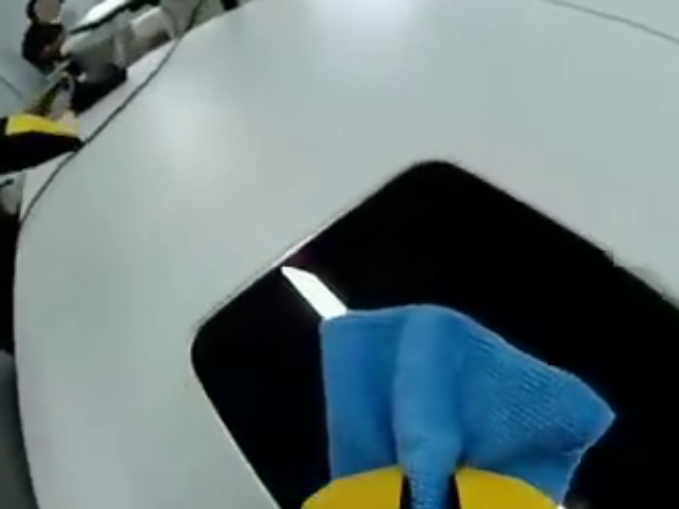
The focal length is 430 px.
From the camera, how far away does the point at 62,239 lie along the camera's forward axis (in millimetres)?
303

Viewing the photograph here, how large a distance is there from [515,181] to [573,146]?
4.6 cm

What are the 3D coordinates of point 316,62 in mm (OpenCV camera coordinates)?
(-25, -172, 365)

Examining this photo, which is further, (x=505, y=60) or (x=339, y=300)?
(x=505, y=60)

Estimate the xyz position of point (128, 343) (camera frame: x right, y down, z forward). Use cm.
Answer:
(-11.3, 4.4, 20.6)

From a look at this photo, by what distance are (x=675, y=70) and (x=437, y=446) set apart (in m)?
0.336

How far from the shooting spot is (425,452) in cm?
9.9

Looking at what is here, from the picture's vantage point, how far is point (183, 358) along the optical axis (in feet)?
0.619

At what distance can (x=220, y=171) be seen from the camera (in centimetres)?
28.2

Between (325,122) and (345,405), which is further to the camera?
(325,122)

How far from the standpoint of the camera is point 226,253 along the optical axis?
226mm

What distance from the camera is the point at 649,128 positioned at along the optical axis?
0.205 metres

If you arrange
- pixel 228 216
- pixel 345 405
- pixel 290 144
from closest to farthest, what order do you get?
pixel 345 405
pixel 228 216
pixel 290 144

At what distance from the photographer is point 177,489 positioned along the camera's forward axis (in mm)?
148

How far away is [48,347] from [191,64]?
387 millimetres

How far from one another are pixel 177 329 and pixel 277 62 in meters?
0.293

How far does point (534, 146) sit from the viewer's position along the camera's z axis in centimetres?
21.7

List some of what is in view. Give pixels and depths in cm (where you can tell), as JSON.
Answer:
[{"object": "white round table", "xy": [589, 83], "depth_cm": 24.8}, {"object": "blue cleaning cloth", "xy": [435, 390], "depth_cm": 11.2}, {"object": "dark rectangular mirror", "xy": [671, 370]}]
